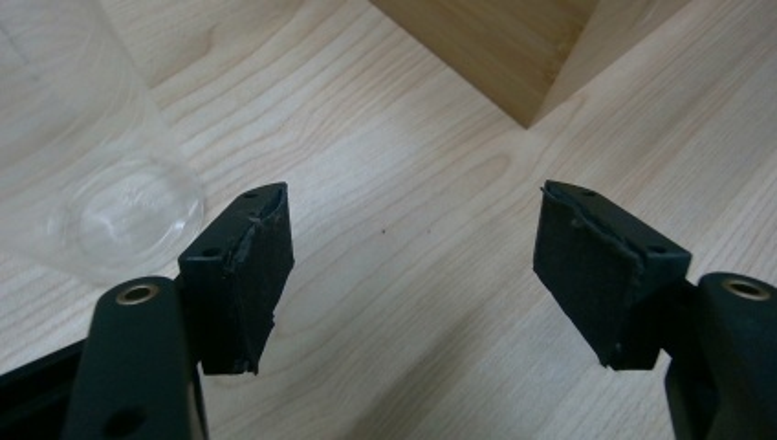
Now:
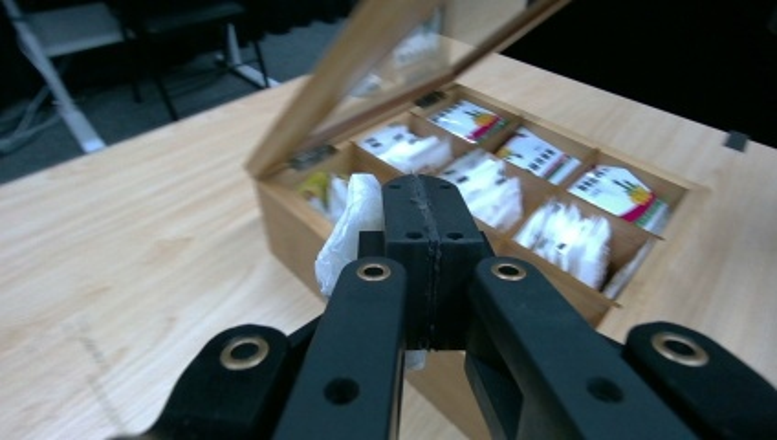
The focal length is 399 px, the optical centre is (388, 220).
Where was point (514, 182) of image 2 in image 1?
out of view
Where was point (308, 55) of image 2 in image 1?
out of view
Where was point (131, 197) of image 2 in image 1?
out of view
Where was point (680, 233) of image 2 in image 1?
out of view
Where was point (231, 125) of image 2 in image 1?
out of view
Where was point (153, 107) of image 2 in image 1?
out of view
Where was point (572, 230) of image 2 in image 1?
out of view
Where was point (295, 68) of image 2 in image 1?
out of view
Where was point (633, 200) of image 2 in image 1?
out of view
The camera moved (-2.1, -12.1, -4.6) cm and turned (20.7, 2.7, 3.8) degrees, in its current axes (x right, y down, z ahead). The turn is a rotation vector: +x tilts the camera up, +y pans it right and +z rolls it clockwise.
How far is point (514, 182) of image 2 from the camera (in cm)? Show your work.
In image 1: out of view, so can't triangulate
Estimated depth ≈ 28.7 cm
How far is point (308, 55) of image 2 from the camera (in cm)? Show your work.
In image 1: out of view, so can't triangulate
Estimated depth ≈ 222.8 cm
